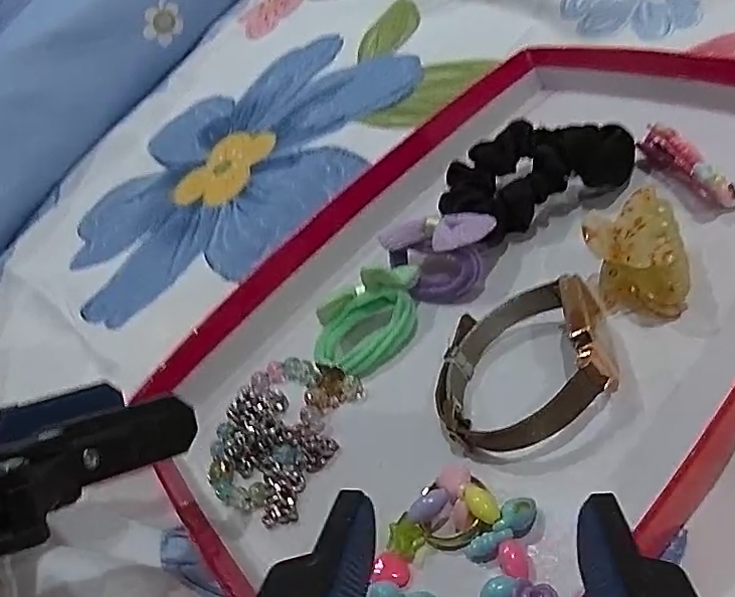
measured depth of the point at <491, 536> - 15.5 cm
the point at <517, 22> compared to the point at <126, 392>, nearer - The point at <126, 392>
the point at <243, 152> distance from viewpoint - 42.4 cm
